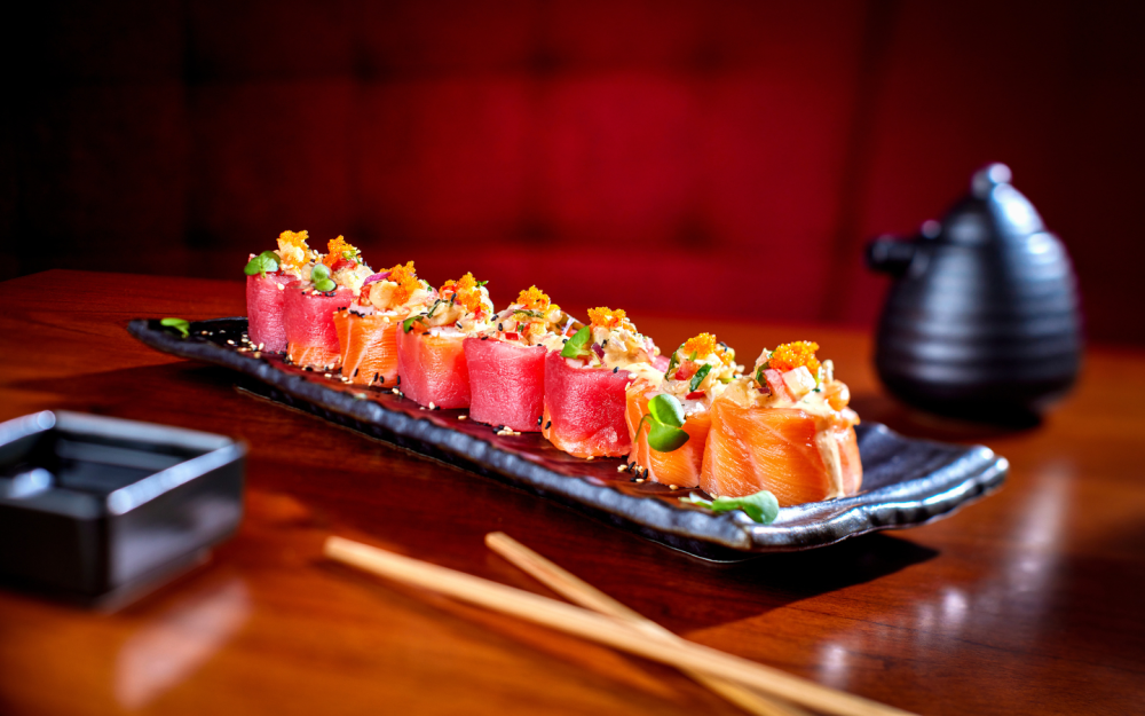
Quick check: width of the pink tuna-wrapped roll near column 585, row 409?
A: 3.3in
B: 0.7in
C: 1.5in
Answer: C
